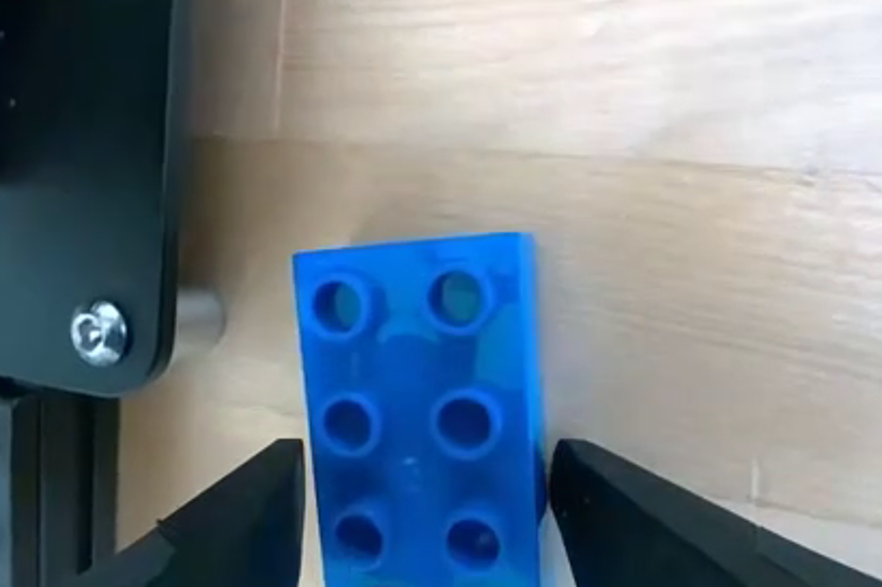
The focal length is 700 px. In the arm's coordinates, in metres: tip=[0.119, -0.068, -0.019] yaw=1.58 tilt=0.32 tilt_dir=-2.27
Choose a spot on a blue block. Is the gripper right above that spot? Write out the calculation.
Blue block: pixel (416, 308)
Going straight down, the gripper lands at: (422, 471)
Offset right in the picture ≈ 0.002 m
Offset up in the picture ≈ 0.027 m
Picture right, in the arm's axes = (cos(yaw), sin(yaw)) = (cos(1.58), sin(1.58)) = (-0.009, 1.000)
Picture up, in the arm's axes = (-sin(yaw), cos(yaw)) = (-1.000, -0.009)
Move = offset right * picture right + offset up * picture up = 0.002 * (-0.009, 1.000) + 0.027 * (-1.000, -0.009) = (-0.027, 0.002) m
Target = tip + move = (0.119, -0.068) + (-0.027, 0.002) = (0.092, -0.066) m
Length of the move = sqrt((-0.027)^2 + 0.002^2) = 0.027 m
Lined up (within 0.02 m)? 0.027 >= 0.02, so no
